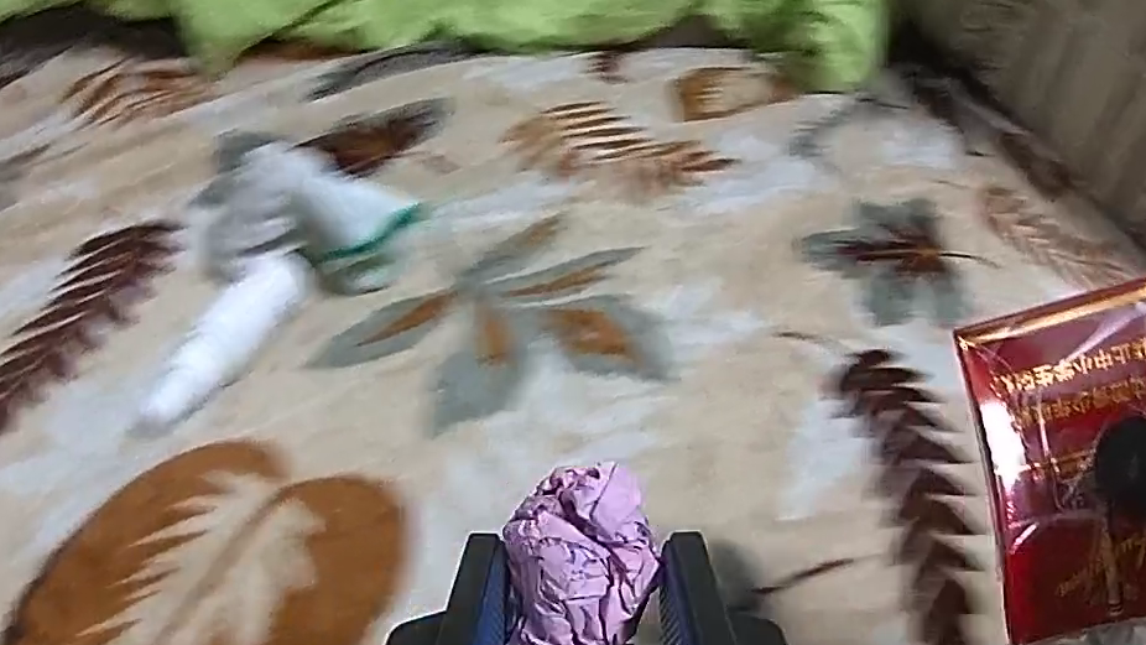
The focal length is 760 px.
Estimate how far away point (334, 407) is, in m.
0.288
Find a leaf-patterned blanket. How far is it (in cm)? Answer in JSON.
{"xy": [21, 280], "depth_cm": 30.2}
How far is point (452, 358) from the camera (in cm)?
32.1
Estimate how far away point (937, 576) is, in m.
0.260
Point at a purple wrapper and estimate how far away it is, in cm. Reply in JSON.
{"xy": [578, 537], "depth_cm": 11.2}
